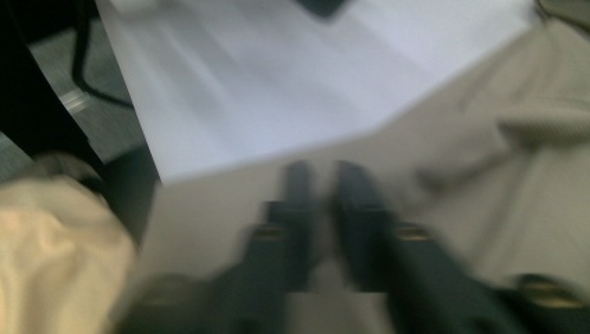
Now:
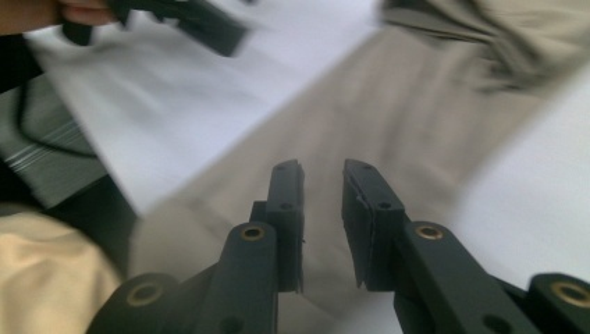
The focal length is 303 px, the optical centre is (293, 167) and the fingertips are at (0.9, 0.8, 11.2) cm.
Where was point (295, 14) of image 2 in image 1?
out of view
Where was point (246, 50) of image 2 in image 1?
[344, 19]
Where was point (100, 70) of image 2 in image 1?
[159, 30]
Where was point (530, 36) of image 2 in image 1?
out of view
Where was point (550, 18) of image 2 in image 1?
out of view
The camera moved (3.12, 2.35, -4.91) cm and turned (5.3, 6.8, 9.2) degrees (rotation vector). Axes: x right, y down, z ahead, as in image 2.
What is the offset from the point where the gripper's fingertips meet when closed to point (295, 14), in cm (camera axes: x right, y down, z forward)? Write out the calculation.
Match in image 1: out of view, so can't triangulate
Depth by eye ≈ 25.6 cm
Right of the camera = (x − centre x) × depth ÷ focal length = (295 − 293) × 25.6 ÷ 303 = 0.2 cm
Down from the camera = (y − centre y) × depth ÷ focal length = (14 − 167) × 25.6 ÷ 303 = -12.9 cm
Offset = (right, down, depth) − fingertips = (0.2, -12.9, 25.6) − (0.9, 0.8, 11.2) = (-0.7, -13.7, 14.4) cm
Between the fingers? no
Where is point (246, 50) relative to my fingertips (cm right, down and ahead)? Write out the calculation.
Match in image 1: (344, 19)
Lens distortion: small
With the camera's turn undone = (344, 19) rotated by (-5.3, -6.8, -9.2) degrees = (286, 50)
Parallax in x = 286 − 246 = 40 px
Pixels from centre = 286 − 293 = -7 px
Depth = (focal length × move right − pixels from centre × move ahead) ÷ parallax = (303 × 3.12 − (-7) × (-4.91)) ÷ 40 = (945.36 − 34.37) ÷ 40 = 910.99 ÷ 40 = 22.8 cm
Right of the camera = (x − centre x) × depth ÷ focal length = (246 − 293) × 22.8 ÷ 303 = -3.5 cm
Down from the camera = (y − centre y) × depth ÷ focal length = (50 − 167) × 22.8 ÷ 303 = -8.8 cm
Offset = (right, down, depth) − fingertips = (-3.5, -8.8, 22.8) − (0.9, 0.8, 11.2) = (-4.4, -9.6, 11.6) cm
Between the fingers? no
